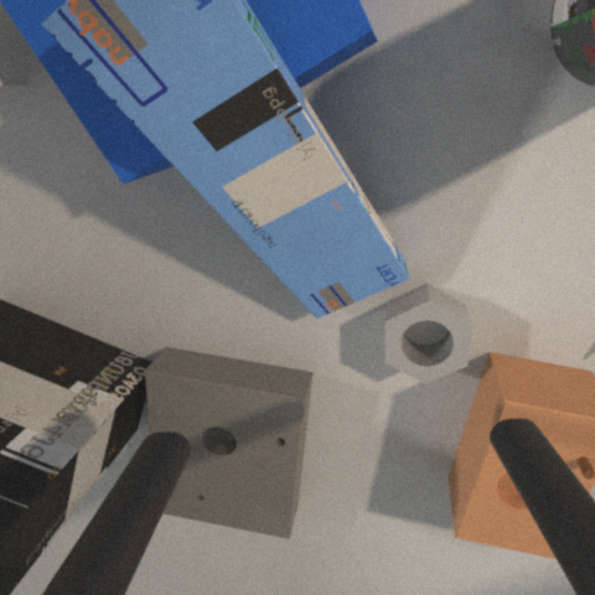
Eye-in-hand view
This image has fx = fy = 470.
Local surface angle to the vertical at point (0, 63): 0 deg
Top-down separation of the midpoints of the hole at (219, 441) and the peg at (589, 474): 14.8 cm
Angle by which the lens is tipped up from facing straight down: 27 deg
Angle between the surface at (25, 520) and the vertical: 0 deg
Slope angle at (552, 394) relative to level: 90 deg
